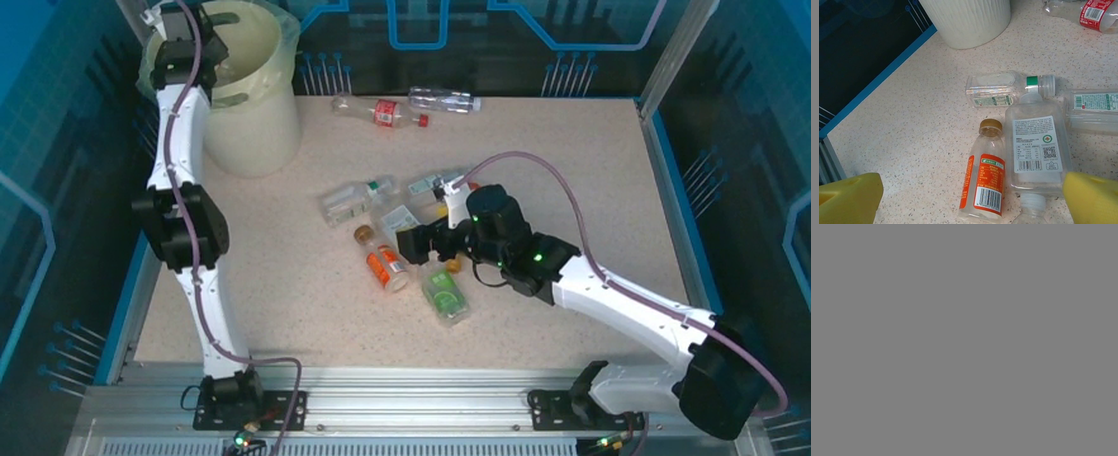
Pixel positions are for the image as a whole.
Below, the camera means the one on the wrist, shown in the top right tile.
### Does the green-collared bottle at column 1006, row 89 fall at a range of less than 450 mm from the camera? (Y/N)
Y.

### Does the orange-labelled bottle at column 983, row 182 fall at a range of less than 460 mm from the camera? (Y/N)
Y.

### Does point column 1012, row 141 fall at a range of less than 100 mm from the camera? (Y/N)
N.

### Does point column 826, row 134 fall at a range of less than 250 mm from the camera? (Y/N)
N.

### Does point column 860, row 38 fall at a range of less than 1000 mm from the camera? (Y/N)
Y.

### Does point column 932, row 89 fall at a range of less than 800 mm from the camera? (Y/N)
Y.

